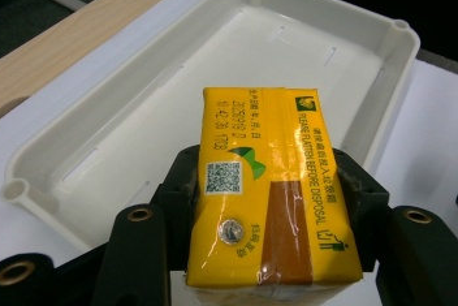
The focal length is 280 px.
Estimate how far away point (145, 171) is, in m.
0.223
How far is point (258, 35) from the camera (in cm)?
31.0
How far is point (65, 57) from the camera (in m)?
0.317
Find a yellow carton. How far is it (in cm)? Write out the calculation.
Pixel: (272, 238)
Edge pixels: (200, 191), (341, 195)
Size in the image = √((341 - 200)² + (195 - 191)²) = 141 px
Real size ≈ 4.0 cm
Distance = focal length · real size / size in the image = 280 · 4.0 / 141 = 7.9 cm
